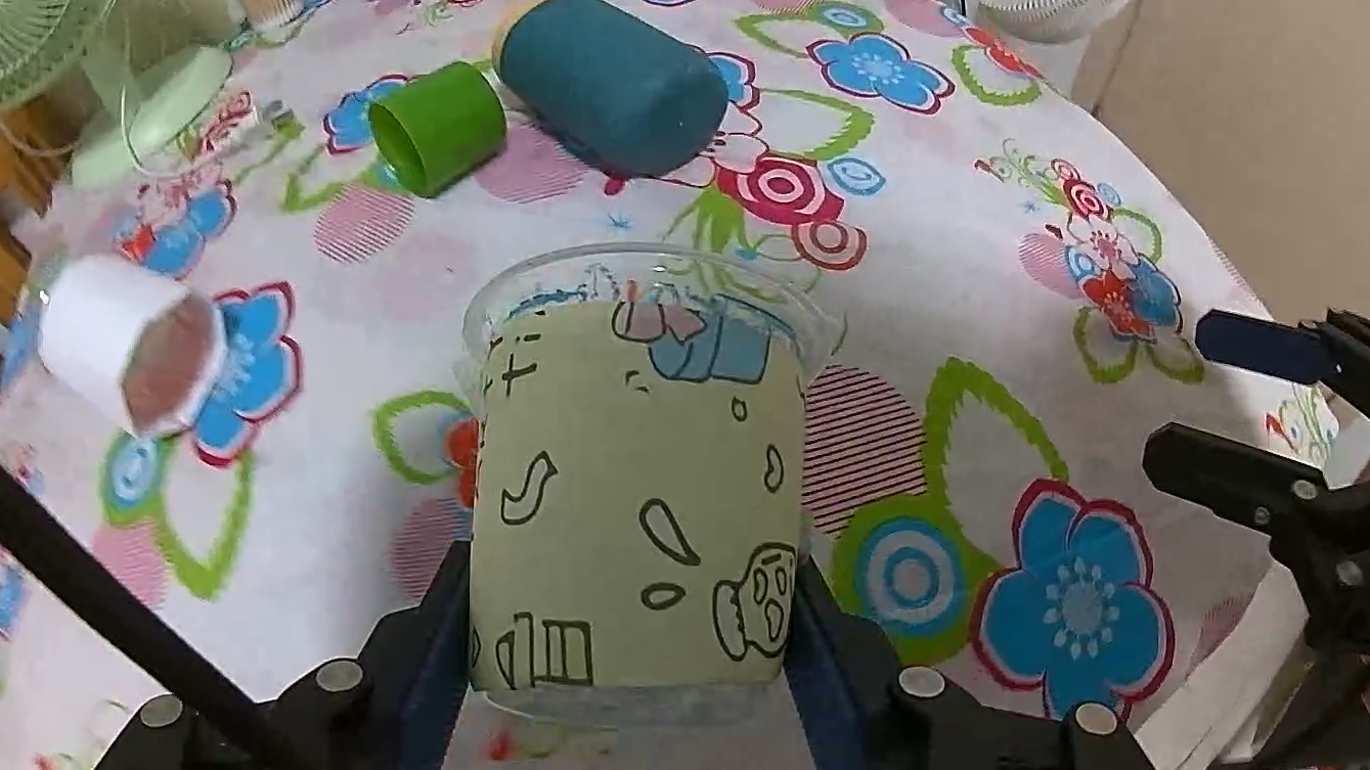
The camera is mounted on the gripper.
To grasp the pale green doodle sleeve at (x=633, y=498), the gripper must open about 0.054 m.
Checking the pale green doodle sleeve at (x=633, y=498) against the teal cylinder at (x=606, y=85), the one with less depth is the pale green doodle sleeve.
